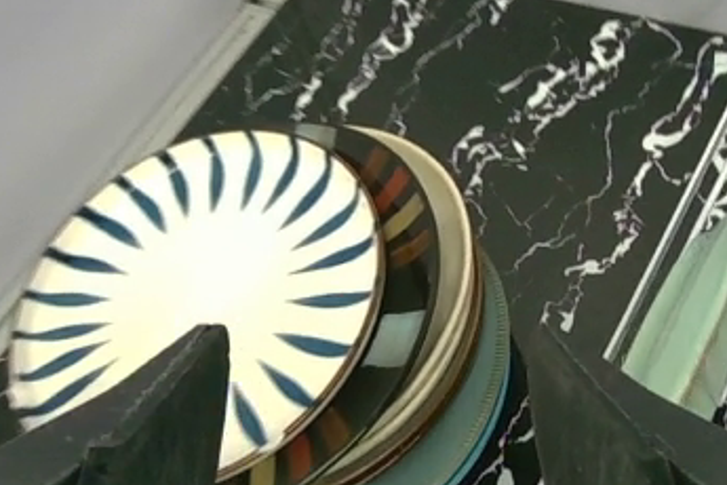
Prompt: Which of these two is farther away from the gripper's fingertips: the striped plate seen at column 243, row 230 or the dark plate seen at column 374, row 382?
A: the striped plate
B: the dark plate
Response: A

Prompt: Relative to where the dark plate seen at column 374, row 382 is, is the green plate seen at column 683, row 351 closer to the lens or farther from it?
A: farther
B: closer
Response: B

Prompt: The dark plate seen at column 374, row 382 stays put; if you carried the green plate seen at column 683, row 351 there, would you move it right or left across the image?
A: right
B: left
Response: B

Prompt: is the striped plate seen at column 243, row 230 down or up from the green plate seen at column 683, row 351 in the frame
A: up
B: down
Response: A

